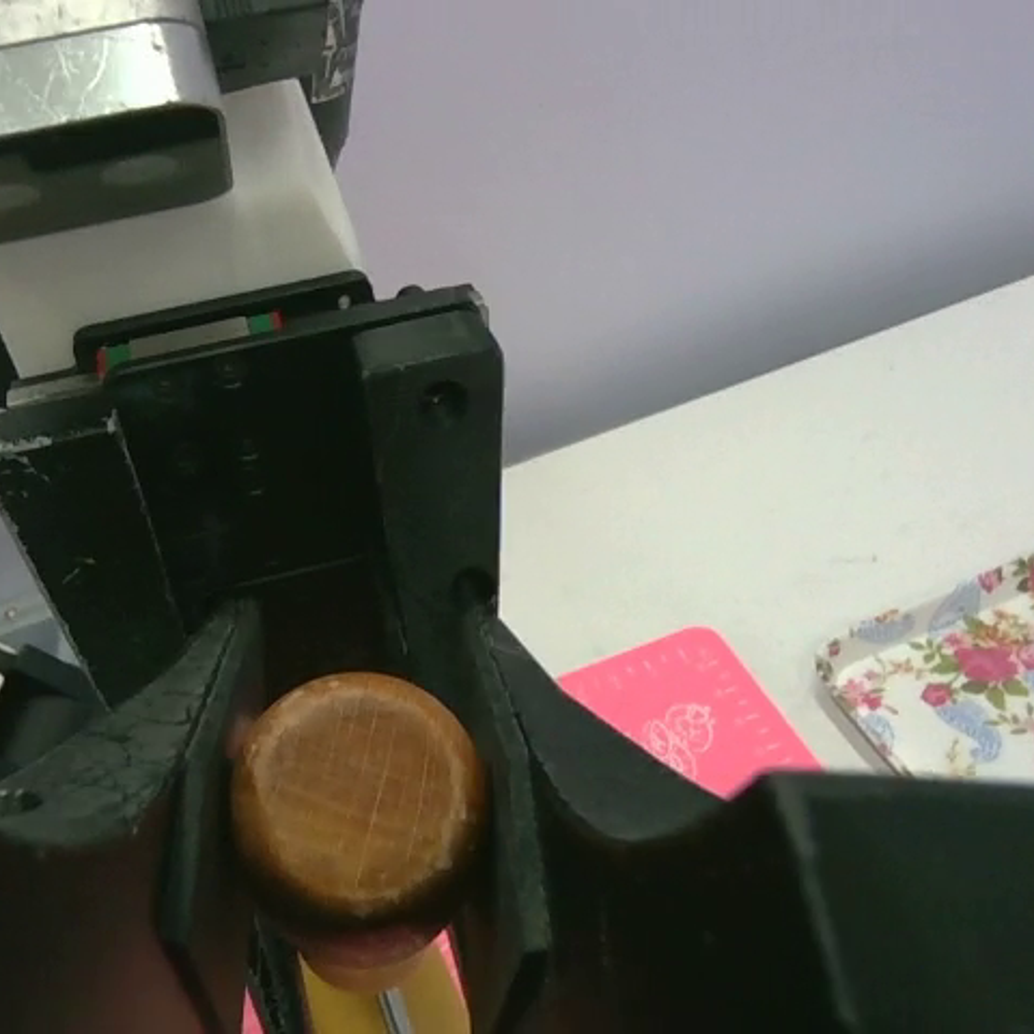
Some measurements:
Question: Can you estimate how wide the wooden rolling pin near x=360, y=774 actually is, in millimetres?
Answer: 26mm

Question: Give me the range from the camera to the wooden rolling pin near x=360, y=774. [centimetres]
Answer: 9cm

